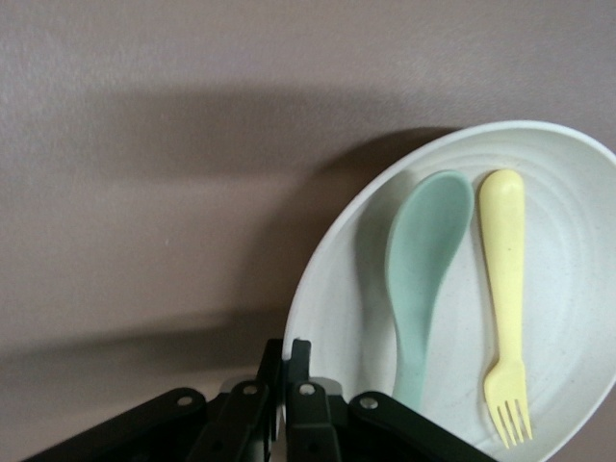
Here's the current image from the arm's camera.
sensor-to-plate at (332,261) distance = 15.5 centimetres.
the fork at (503,289) camera distance = 18.3 centimetres.
the fork at (503,289) ↔ the point at (255,198) distance = 12.9 centimetres.
range the plate at (332,261) to the point at (571,168) = 11.8 centimetres.
